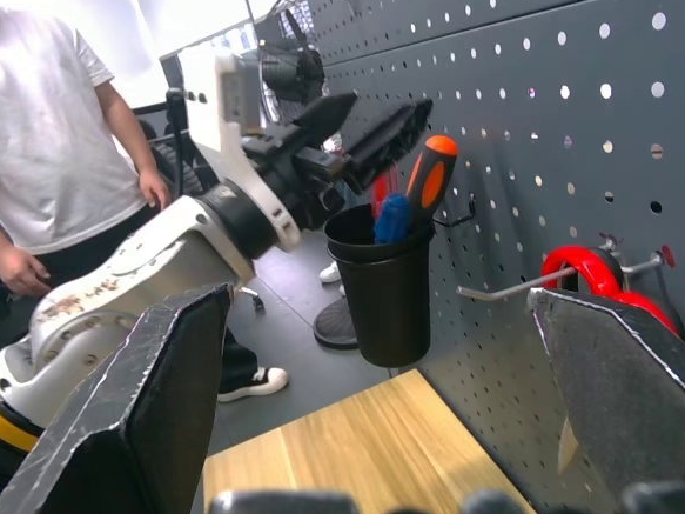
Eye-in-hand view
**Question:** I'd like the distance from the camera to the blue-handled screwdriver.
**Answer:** around 318 millimetres

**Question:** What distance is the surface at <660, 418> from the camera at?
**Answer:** around 67 millimetres

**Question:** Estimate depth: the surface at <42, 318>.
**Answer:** around 229 millimetres

